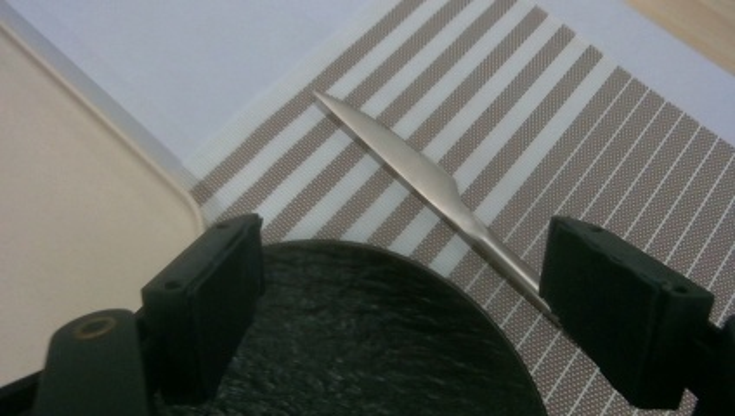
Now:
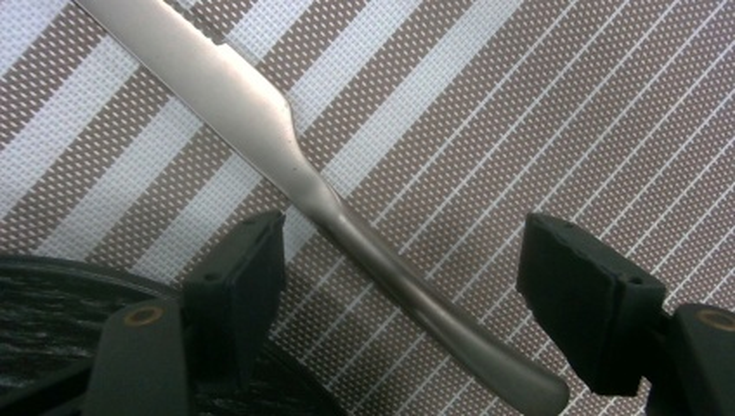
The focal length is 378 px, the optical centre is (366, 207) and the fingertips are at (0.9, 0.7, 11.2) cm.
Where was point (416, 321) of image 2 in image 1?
[534, 305]
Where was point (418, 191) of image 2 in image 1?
[524, 227]
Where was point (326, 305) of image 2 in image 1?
[479, 293]
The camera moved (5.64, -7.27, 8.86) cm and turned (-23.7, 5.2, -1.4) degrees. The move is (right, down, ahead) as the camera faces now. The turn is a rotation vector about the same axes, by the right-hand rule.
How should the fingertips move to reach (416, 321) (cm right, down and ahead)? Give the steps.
Same point in image 1: (534, 305)
Lens distortion: small
With the camera's turn undone = (534, 305) rotated by (23.7, -5.2, 1.4) degrees = (491, 149)
Shift in y = 149 - 321 = -172 px
Pixels from centre = 149 - 207 = -58 px
Depth = (focal length · move down - pixels from centre · move ahead) / shift = (378 · (-7.27) - (-58) · 8.86) / (-172) = (-2748.06 - (-513.88)) / (-172) = -2234.18 / (-172) = 13.0 cm
Right of the camera = (x - centre x) · depth / focal length = (416 - 366) · 13.0 / 378 = 1.7 cm
Down from the camera = (y - centre y) · depth / focal length = (321 - 207) · 13.0 / 378 = 3.9 cm
Offset = (right, down, depth) - fingertips = (1.7, 3.9, 13.0) - (0.9, 0.7, 11.2) = (0.8, 3.2, 1.8) cm
Would closing now pinch that exact spot? no
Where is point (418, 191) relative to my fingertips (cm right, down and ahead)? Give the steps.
Same point in image 1: (524, 227)
Lens distortion: small
With the camera's turn undone = (524, 227) rotated by (23.7, -5.2, 1.4) degrees = (495, 70)
Shift in y = 70 - 191 = -121 px
Pixels from centre = 70 - 207 = -137 px
Depth = (focal length · move down - pixels from centre · move ahead) / shift = (378 · (-7.27) - (-137) · 8.86) / (-121) = (-2748.06 - (-1213.82)) / (-121) = -1534.24 / (-121) = 12.7 cm
Right of the camera = (x - centre x) · depth / focal length = (418 - 366) · 12.7 / 378 = 1.7 cm
Down from the camera = (y - centre y) · depth / focal length = (191 - 207) · 12.7 / 378 = -0.5 cm
Offset = (right, down, depth) - fingertips = (1.7, -0.5, 12.7) - (0.9, 0.7, 11.2) = (0.8, -1.2, 1.5) cm
Would closing now pinch that exact spot? no
